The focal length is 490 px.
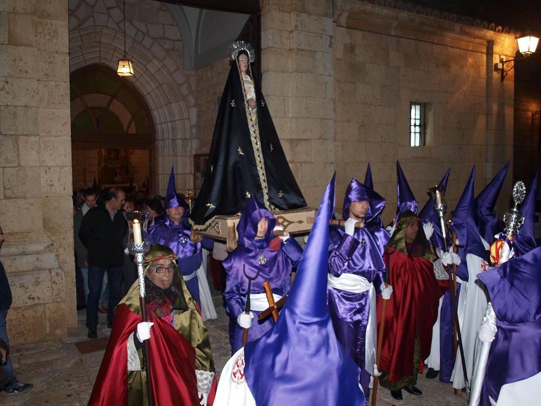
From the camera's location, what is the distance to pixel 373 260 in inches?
176

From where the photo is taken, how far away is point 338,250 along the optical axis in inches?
172

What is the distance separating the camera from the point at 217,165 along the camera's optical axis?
5.69m

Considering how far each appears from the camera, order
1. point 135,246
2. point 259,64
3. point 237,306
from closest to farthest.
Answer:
point 135,246, point 237,306, point 259,64

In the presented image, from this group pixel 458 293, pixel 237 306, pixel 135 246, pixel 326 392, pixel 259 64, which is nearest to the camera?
pixel 326 392

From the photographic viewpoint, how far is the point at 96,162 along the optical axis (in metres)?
12.0

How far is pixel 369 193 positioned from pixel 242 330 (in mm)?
1710

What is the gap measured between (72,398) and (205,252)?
3223 millimetres

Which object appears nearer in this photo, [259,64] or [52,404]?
[52,404]

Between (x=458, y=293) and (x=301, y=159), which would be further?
(x=301, y=159)

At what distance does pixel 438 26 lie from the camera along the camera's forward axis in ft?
33.0

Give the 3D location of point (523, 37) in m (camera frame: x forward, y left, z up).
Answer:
(10.48, -5.39, 3.52)

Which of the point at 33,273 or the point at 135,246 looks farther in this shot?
the point at 33,273

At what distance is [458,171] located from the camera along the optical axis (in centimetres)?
1095

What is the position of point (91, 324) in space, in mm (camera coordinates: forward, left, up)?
(6156, 2233, -1512)

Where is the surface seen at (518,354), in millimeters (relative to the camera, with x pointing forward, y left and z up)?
(2756, -1388, -849)

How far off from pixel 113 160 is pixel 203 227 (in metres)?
7.57

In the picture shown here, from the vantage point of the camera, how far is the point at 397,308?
490 cm

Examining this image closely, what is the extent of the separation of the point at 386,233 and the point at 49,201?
4.15 meters

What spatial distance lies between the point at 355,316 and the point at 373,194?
1.14 m

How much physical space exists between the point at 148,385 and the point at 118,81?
9.54 meters

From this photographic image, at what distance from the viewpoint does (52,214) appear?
6199 mm

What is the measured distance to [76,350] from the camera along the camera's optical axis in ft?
18.8
